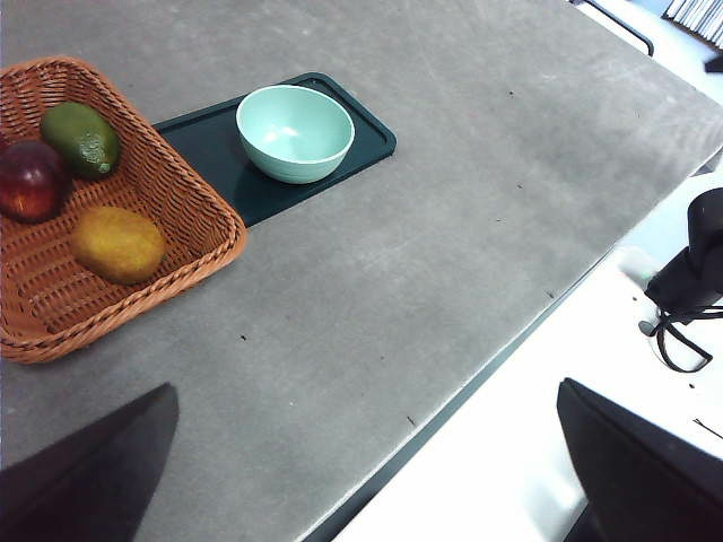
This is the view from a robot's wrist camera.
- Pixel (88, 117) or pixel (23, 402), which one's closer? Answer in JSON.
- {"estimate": "pixel (23, 402)"}
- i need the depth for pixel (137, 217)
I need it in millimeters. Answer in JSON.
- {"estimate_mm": 423}
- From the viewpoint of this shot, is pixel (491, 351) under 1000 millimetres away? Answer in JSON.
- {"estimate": true}
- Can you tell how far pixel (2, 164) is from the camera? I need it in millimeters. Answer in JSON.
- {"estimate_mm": 408}
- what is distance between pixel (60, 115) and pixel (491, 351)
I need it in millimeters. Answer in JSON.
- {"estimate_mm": 445}
